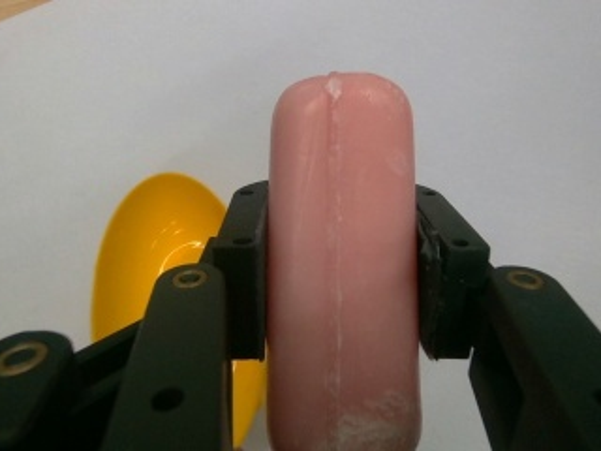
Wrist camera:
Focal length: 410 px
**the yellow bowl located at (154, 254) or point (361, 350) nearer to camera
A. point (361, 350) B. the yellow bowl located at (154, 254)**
A

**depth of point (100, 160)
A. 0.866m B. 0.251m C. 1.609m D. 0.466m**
B

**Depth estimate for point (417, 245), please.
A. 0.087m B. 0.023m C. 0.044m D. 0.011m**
A

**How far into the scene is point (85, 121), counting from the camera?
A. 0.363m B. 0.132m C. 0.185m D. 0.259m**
D

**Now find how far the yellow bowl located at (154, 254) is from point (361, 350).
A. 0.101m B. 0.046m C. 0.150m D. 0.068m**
C

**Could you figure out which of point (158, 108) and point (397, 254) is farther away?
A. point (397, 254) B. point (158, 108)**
B

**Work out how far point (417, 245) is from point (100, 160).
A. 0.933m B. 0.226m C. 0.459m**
B

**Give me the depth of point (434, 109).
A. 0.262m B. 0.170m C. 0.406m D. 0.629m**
A

